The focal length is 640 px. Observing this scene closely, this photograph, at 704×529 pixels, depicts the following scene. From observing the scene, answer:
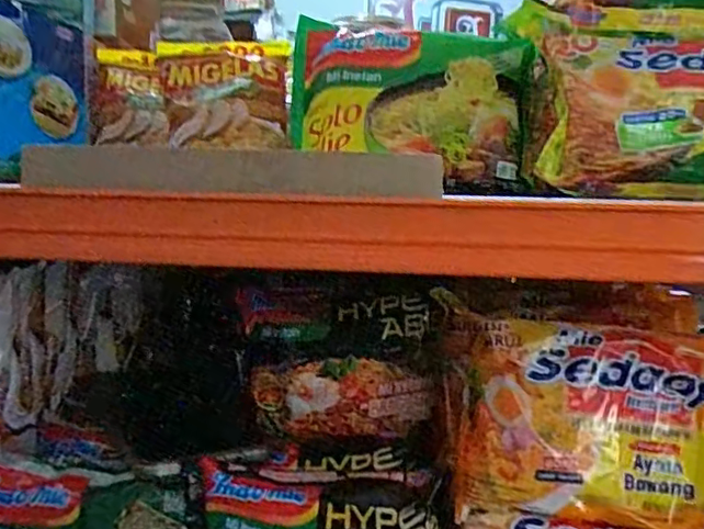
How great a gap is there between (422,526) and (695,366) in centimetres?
16.9

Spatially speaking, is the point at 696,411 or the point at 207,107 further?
the point at 207,107

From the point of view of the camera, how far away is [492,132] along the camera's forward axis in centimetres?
36.0

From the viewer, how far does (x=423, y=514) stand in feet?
1.109

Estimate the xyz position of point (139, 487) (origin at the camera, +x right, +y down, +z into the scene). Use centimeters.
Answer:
(-11.3, 11.9, 34.3)

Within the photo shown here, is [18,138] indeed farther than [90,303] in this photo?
No

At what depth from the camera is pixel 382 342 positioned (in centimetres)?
40.2

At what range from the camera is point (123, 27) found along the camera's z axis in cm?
55.9

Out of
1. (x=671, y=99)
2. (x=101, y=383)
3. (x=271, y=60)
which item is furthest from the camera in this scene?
(x=101, y=383)

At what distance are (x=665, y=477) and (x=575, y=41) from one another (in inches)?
9.24

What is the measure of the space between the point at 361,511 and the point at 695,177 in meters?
0.236

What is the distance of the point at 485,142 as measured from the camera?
1.178 ft

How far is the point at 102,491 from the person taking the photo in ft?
1.147

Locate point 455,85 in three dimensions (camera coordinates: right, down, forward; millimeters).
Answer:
(59, -103, 369)

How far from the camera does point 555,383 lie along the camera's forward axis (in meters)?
0.337

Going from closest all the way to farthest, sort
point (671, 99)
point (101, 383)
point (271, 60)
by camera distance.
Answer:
point (671, 99) < point (271, 60) < point (101, 383)

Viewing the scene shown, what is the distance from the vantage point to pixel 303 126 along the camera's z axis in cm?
38.9

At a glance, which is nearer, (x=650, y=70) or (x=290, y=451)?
(x=650, y=70)

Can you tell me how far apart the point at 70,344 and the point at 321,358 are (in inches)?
7.44

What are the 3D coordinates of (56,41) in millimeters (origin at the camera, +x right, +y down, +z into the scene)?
(-198, -149, 431)

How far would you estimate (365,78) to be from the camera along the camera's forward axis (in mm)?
374

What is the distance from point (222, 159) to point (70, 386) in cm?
20.4

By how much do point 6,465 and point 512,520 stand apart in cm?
27.6
